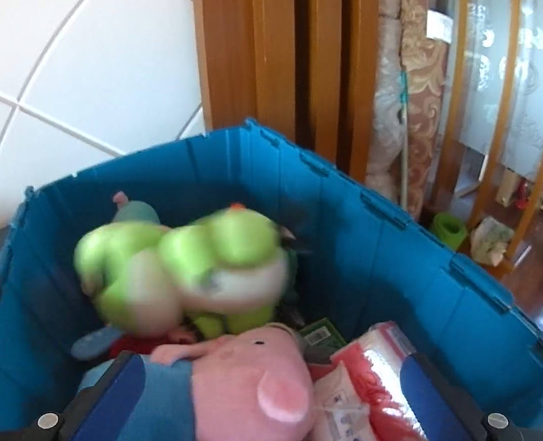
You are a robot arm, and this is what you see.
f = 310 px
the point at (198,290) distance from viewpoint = 11.0 inches.
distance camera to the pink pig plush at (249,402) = 6.2 inches.
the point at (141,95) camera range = 26.2 inches.
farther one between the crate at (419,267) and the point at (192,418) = The crate at (419,267).
